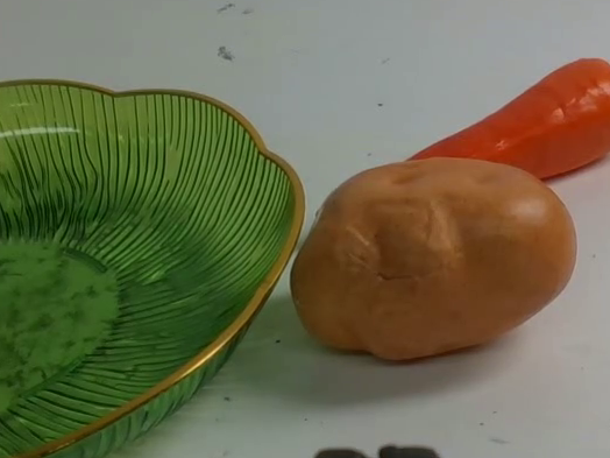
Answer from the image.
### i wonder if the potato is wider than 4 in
Nope

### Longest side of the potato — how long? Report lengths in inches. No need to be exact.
4 in

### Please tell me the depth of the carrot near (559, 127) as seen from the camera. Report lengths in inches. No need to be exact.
17 in

